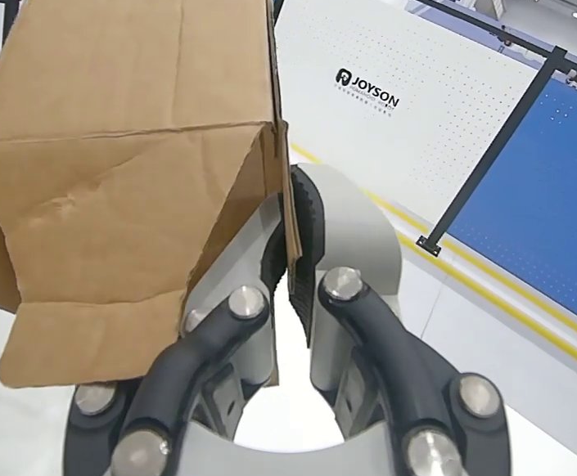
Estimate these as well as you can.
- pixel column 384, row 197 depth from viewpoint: 8 ft
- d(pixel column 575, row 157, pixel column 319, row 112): 4 ft
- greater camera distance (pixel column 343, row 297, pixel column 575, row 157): Pixel column 575, row 157
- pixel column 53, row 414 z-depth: 1 ft
